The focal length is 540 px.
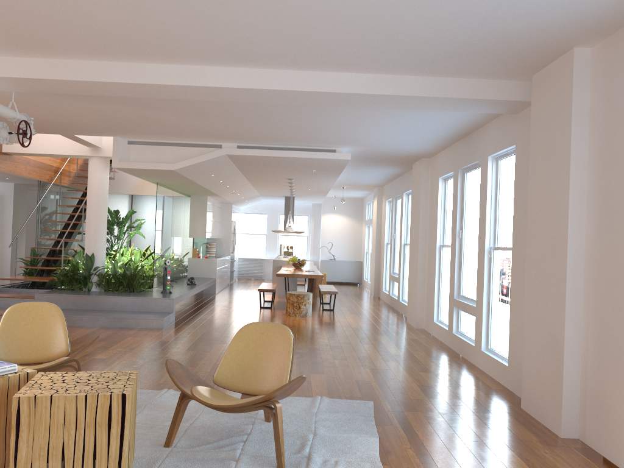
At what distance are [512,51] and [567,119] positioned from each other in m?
0.65

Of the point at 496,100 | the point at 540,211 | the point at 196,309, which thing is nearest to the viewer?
the point at 540,211

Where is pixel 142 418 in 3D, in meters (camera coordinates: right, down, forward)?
(-1.22, 1.34, 3.90)

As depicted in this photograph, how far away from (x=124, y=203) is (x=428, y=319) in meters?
8.28

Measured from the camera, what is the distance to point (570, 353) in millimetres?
3858

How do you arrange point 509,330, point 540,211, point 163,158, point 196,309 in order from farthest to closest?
point 196,309 → point 163,158 → point 509,330 → point 540,211

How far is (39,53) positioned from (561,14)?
3.96 metres

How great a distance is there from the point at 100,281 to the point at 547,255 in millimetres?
7039

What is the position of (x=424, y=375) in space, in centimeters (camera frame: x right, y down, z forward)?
(115, 145, 552)

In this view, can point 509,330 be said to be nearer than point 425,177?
Yes

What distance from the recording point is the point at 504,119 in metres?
5.51

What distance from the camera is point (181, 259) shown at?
11871mm

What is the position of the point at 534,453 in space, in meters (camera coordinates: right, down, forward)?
(1.46, 1.44, 3.55)

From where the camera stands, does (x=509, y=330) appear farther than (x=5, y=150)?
No

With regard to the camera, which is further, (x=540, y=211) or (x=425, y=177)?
(x=425, y=177)

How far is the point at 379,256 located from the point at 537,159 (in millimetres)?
8980

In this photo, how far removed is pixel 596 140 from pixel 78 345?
5704 mm

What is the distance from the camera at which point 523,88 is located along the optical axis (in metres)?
4.71

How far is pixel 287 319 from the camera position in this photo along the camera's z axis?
900 cm

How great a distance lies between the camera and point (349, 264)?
55.1ft

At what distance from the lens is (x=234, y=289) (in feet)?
45.6

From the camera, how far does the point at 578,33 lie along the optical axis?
3626 millimetres

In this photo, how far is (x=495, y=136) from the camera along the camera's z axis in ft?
18.8
